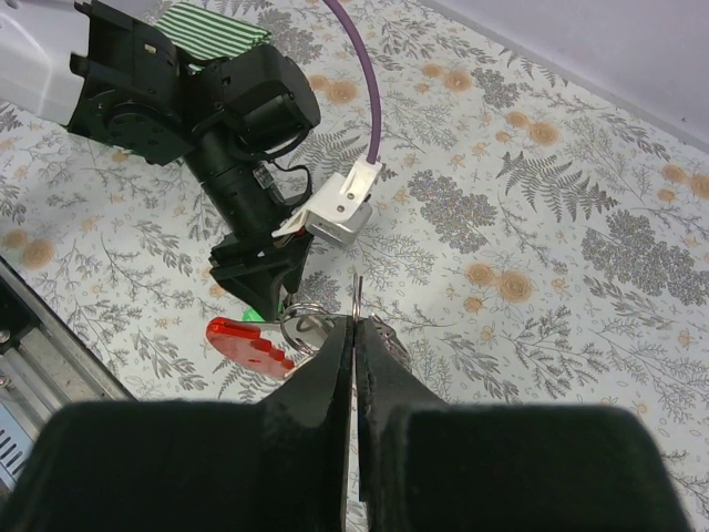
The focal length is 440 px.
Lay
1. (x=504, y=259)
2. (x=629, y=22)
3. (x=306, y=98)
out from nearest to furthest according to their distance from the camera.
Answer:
1. (x=306, y=98)
2. (x=504, y=259)
3. (x=629, y=22)

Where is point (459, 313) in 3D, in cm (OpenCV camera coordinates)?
(11.5, 4.8, 49.5)

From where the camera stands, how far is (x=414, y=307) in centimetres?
49.8

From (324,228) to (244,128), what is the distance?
0.314 feet

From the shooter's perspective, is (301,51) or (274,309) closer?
(274,309)

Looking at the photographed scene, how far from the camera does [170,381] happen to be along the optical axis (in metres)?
0.466

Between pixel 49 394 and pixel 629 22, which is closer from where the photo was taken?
pixel 49 394

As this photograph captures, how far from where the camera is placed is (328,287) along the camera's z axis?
20.02 inches

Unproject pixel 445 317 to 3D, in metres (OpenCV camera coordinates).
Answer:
(0.099, 0.053, 0.493)

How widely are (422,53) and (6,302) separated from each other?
646 millimetres

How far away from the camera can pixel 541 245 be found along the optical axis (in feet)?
1.734

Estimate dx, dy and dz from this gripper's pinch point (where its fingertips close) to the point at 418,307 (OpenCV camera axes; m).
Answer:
(0.069, 0.023, 0.348)

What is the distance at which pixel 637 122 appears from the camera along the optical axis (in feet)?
1.989

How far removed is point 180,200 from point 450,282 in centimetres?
35.7

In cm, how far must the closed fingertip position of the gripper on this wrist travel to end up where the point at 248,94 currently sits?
21.8

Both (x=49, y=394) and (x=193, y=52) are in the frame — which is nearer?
(x=49, y=394)

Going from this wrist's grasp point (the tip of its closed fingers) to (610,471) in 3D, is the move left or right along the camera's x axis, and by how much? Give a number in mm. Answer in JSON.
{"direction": "right", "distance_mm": 19}

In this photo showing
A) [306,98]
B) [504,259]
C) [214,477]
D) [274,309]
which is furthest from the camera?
[504,259]

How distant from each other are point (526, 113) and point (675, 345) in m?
0.354

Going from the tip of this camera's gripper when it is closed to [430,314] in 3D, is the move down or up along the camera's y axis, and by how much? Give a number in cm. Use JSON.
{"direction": "down", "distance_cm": 3.1}

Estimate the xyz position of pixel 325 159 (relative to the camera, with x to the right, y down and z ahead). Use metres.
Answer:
(-0.045, -0.150, 0.583)

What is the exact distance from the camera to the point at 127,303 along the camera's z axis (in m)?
0.503

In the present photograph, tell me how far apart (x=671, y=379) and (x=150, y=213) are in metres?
0.640

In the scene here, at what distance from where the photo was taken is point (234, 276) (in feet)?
1.324

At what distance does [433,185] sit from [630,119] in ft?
1.017

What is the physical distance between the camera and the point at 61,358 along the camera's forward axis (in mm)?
477

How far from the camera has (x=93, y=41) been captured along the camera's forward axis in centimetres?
26.0
